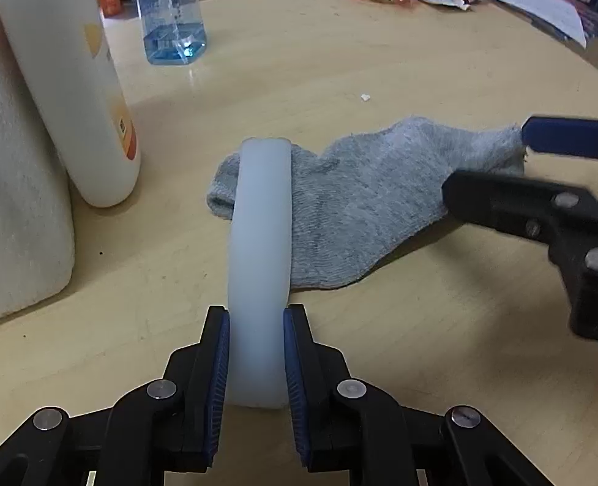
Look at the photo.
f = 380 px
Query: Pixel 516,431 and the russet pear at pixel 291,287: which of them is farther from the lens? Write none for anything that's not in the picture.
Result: none
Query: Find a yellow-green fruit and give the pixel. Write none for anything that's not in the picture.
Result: none
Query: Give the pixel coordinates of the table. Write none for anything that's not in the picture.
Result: 374,70
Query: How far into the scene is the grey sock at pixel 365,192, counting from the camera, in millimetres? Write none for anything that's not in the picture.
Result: 158 millimetres.
